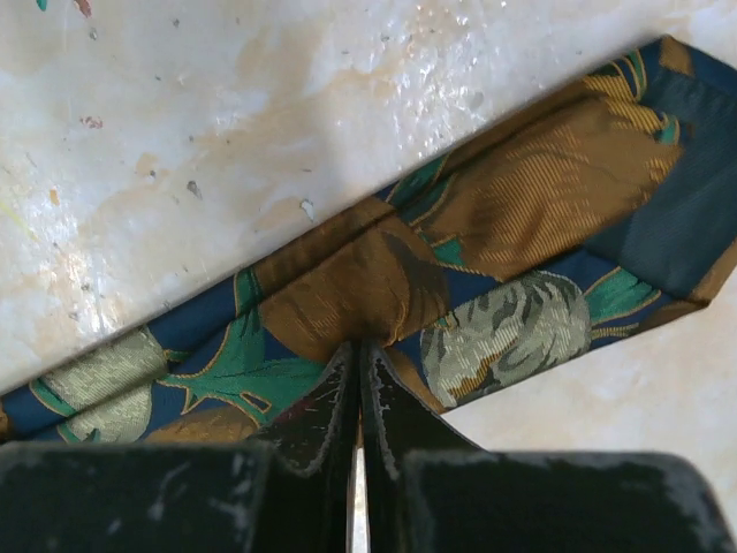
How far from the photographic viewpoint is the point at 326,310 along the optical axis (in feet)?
0.453

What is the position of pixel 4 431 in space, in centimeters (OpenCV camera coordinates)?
(-11.0, 4.7, 14.9)

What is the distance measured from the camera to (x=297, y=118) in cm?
12.6

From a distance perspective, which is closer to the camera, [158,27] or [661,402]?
[158,27]

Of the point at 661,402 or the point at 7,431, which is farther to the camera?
the point at 661,402

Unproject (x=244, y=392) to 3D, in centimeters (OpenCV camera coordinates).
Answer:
(-3.6, 3.4, 14.5)

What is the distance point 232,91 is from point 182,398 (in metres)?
0.087

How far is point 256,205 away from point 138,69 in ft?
0.138

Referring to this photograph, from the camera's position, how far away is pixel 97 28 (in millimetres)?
115

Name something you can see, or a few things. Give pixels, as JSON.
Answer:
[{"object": "tie", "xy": [529, 197]}]

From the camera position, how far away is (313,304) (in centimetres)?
13.8

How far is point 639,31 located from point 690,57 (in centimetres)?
1.5

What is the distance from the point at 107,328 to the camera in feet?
0.473

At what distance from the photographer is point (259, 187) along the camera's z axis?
0.433 feet

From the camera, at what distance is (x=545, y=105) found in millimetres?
127

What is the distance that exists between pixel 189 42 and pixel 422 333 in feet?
0.315

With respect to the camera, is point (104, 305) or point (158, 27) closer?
point (158, 27)

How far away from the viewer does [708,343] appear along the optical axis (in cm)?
16.3
